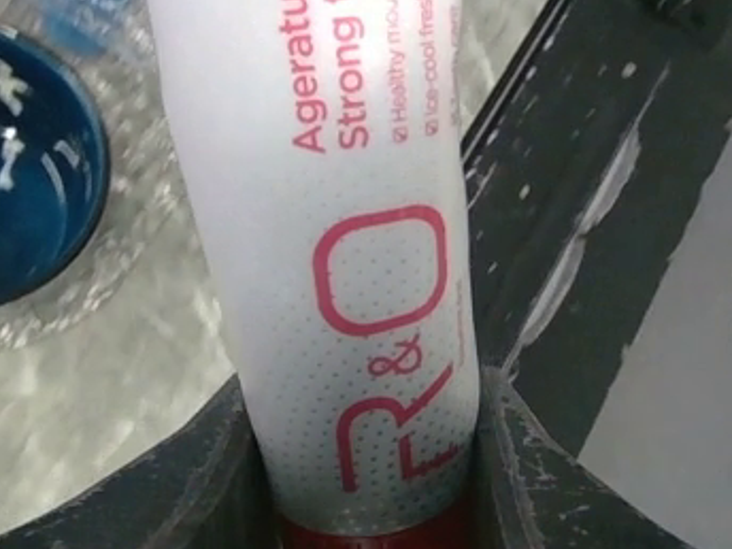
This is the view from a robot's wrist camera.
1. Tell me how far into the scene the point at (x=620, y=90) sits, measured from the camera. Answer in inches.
Approximately 18.1 in
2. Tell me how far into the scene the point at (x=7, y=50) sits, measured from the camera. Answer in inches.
Approximately 11.1 in
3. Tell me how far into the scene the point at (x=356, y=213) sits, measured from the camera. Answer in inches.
Approximately 3.5 in
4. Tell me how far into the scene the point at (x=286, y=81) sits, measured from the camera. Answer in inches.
Approximately 3.3 in
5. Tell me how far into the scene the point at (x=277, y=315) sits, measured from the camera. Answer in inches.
Approximately 3.8 in
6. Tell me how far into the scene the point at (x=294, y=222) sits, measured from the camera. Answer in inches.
Approximately 3.5 in
